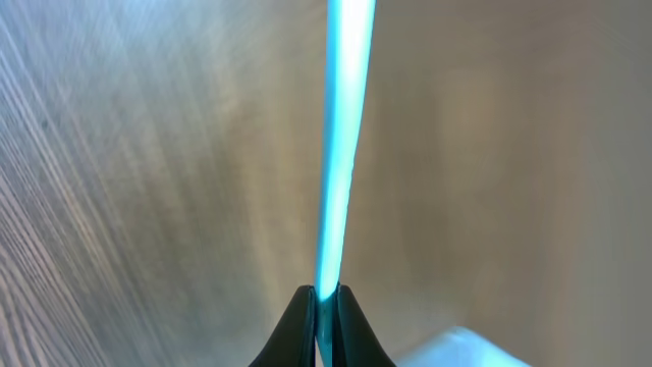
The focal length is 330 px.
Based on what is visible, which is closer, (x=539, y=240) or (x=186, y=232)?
(x=186, y=232)

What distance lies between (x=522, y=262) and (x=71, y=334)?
399 mm

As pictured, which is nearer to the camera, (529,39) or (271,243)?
(271,243)

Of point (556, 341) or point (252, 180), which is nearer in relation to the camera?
point (252, 180)

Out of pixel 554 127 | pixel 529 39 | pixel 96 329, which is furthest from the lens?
pixel 554 127

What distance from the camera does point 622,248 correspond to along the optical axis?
14.28 inches

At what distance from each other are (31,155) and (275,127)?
123 mm

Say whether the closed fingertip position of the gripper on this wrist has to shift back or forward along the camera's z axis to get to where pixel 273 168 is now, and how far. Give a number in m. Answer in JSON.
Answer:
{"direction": "forward", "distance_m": 0.117}

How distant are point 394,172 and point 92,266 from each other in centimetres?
20.4

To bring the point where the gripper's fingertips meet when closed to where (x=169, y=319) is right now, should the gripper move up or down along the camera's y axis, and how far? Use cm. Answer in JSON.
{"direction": "down", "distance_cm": 4.9}

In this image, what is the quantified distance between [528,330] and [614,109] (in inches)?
10.49

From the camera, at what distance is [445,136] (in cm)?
27.4

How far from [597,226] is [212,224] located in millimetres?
425

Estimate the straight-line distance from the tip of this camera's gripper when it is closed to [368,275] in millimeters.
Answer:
178

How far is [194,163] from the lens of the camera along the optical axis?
0.190 m

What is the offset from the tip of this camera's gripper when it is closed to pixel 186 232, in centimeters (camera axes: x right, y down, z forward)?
(-8.2, -0.5, 10.1)

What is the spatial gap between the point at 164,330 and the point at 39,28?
172mm

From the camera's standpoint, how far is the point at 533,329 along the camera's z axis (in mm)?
401

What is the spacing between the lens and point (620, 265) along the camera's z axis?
370mm

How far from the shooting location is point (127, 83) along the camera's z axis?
16.8cm

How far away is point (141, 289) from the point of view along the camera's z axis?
19.1 cm

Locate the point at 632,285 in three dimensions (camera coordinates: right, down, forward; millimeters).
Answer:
(340, 113, 364)

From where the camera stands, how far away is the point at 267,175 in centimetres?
21.1

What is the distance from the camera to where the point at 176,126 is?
18.3 cm

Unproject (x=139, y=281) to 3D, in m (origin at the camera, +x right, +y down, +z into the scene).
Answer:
(-0.108, 0.056, 0.189)

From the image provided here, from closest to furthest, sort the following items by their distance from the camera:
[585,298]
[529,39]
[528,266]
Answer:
[529,39], [528,266], [585,298]

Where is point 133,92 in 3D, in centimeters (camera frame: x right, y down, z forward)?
(-10.0, -4.8, 17.0)
